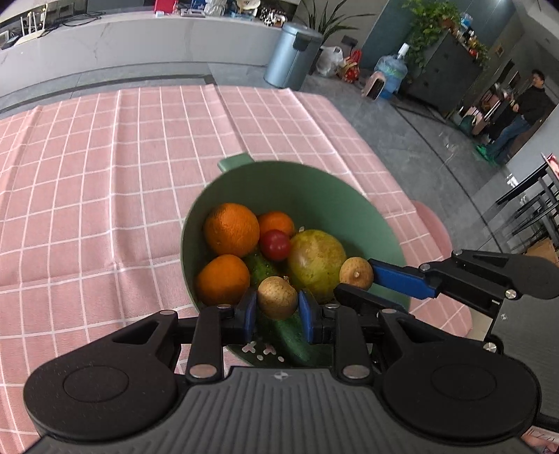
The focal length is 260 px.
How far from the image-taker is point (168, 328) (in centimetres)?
8.1

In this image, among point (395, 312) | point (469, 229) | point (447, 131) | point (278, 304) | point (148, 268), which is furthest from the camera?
point (447, 131)

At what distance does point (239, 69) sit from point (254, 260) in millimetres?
1567

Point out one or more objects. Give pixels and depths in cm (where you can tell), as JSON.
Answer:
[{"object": "water bottle", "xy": [391, 69]}, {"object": "pink checked cloth", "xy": [105, 174], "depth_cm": 25.4}, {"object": "pink round seat", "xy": [431, 227]}, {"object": "person", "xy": [521, 115]}, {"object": "small brown round fruit", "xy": [277, 298], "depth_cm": 13.5}, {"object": "grey bin", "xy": [291, 56], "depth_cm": 118.3}]

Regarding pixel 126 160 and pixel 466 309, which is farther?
pixel 466 309

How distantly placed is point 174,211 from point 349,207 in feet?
0.600

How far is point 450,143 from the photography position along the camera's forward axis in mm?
2077

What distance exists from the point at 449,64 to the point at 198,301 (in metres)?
2.956

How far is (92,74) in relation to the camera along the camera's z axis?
3.157 ft

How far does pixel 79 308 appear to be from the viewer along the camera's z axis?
0.571ft

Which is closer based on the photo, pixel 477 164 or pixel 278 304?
pixel 278 304

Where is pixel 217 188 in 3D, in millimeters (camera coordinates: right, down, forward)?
(-49, -37, 202)

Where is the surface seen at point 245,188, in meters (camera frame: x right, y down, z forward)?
(-0.031, -0.041, 0.228)

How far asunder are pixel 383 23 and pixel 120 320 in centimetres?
257.2

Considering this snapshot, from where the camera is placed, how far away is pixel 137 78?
1.038 meters

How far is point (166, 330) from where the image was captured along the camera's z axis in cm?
7.9

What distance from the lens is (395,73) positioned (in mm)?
1709

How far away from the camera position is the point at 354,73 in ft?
5.869
